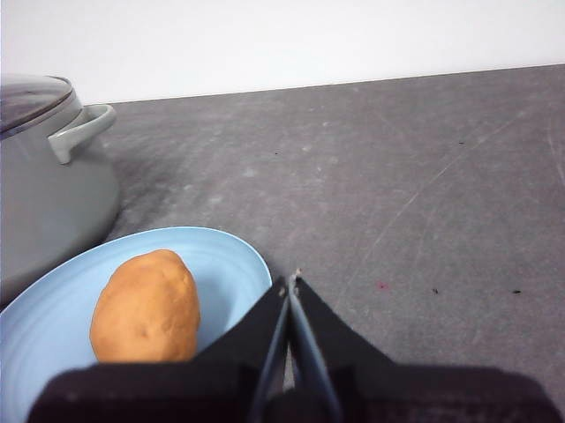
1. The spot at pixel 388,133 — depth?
About 523 millimeters from the camera.
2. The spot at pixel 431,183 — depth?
About 405 millimeters from the camera.
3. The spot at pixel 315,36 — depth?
About 711 millimeters from the camera.
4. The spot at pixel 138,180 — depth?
About 515 millimeters from the camera.
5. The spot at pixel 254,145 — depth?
About 555 millimeters from the camera.
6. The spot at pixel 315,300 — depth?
About 110 millimeters from the camera.
